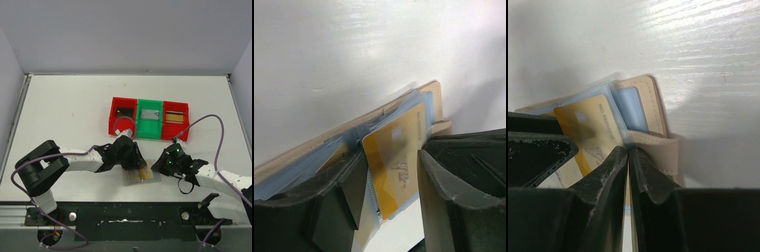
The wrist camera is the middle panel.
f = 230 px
How much further along its pointing direction must the tool tip go to reach the level of the gold card seen at (395, 139)? approximately 1.5 cm
lateral delta fingertips to the gold card seen at (395, 139) 0.3 cm to the right
